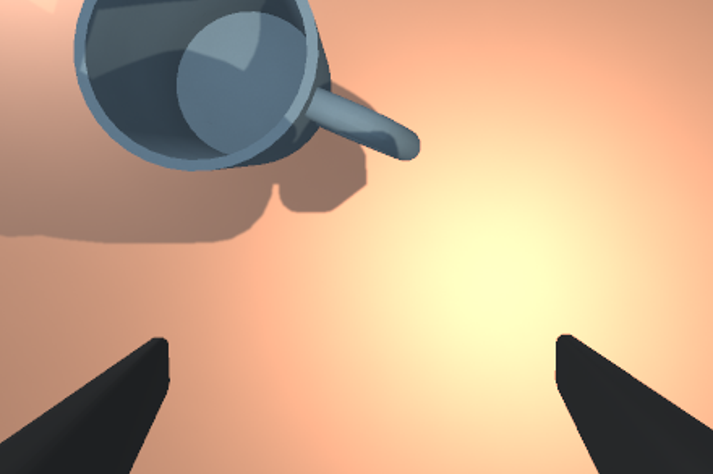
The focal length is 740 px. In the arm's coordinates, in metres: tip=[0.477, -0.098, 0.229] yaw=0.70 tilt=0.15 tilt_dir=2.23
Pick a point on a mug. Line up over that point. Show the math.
Mug: pixel (213, 59)
Going straight down, the gripper lands at: (359, 250)
Gap right in the picture ~ -0.058 m
Gap up in the picture ~ 0.078 m
Picture right, in the arm's axes = (cos(yaw), sin(yaw)) = (cos(0.70), sin(0.70)) = (0.765, 0.644)
Picture up, in the arm's axes = (-sin(yaw), cos(yaw)) = (-0.644, 0.765)
Move = gap right * picture right + gap up * picture up = -0.058 * (0.765, 0.644) + 0.078 * (-0.644, 0.765) = (-0.095, 0.022) m
Target = tip + move = (0.477, -0.098) + (-0.095, 0.022) = (0.382, -0.076) m
Distance to move = sqrt((-0.095)**2 + 0.022**2) = 0.098 m
Lined up already (within 0.02 m)? 0.098 >= 0.02, so no
